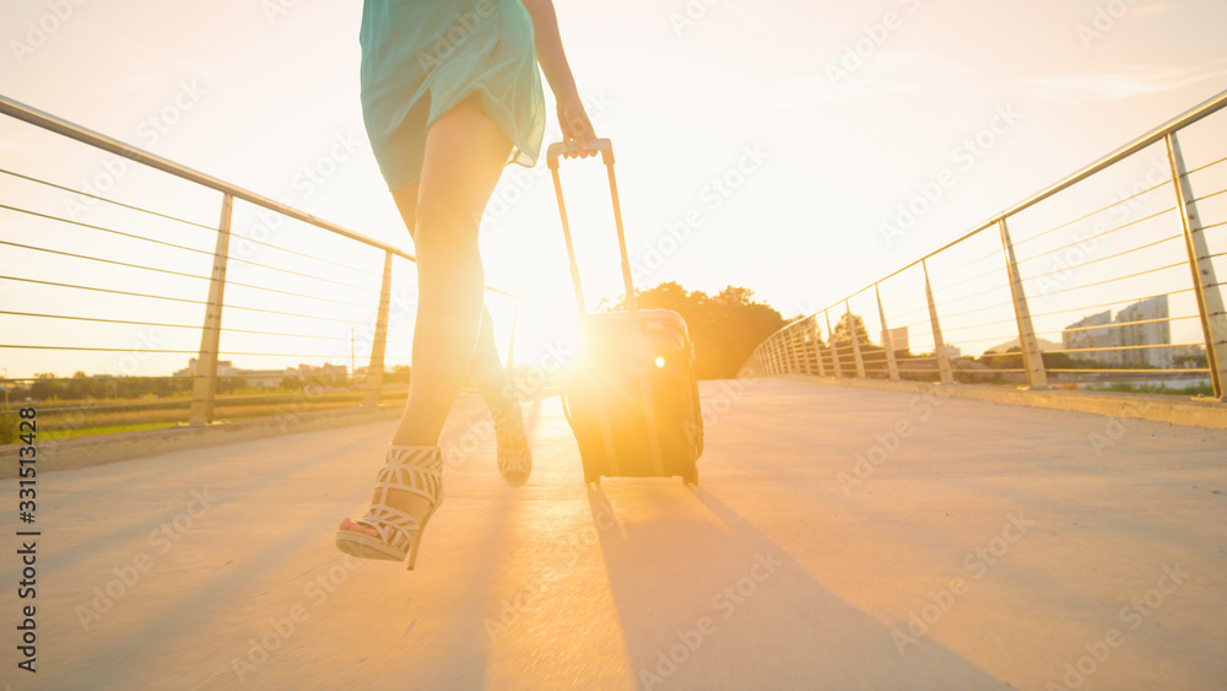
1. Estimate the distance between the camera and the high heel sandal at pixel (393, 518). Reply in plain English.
I'd say 1.20 meters.
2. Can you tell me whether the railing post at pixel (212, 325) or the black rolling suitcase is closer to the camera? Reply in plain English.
That would be the black rolling suitcase.
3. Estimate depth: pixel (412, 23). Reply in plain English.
Pixel (412, 23) sits about 1.48 meters away.
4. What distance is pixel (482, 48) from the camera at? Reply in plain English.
It's 1.43 meters away.
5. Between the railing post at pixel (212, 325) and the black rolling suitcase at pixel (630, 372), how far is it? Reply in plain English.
Close to 2.34 meters.
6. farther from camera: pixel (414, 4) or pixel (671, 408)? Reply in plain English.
I think pixel (671, 408).
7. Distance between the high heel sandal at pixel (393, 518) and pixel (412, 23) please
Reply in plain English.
That's roughly 1.03 meters.
